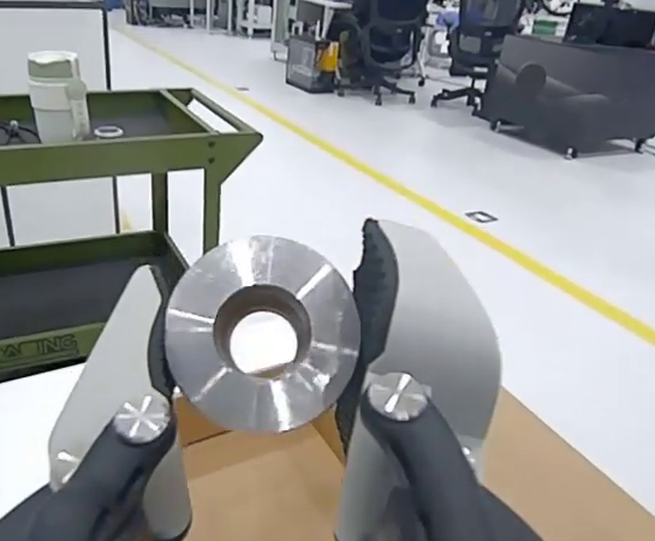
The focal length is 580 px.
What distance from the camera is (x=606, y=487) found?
22.76 inches

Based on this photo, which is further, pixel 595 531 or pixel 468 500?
pixel 595 531

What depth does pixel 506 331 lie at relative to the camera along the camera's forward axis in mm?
1849

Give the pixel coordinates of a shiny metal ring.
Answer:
[308, 343]

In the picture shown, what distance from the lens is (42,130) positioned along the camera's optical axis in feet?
2.93

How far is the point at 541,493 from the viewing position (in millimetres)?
530

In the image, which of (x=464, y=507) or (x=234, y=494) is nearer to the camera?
(x=464, y=507)

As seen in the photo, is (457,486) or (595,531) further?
(595,531)

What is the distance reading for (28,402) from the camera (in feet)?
1.95

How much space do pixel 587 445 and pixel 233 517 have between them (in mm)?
1204

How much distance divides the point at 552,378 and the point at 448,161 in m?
1.96

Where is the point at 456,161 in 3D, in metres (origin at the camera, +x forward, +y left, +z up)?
(3.406, -0.719, 0.626)

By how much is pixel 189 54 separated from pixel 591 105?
363.6 cm

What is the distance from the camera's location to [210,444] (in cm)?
56.2

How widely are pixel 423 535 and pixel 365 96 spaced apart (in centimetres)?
492.0

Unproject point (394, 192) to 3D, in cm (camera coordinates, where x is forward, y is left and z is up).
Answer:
(285.1, -30.4, 37.3)

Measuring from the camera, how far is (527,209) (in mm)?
2845

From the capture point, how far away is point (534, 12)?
4197mm
